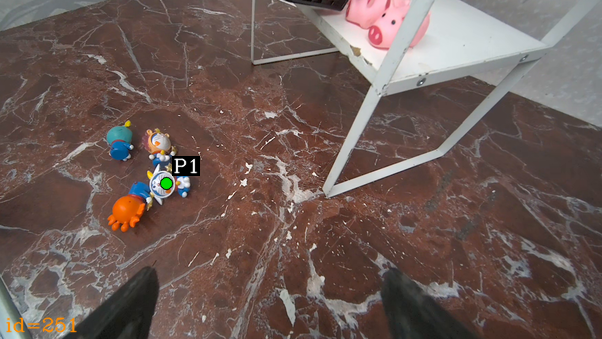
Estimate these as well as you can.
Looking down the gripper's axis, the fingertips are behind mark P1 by 155 millimeters.
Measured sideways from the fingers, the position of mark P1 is 110 millimeters to the left.
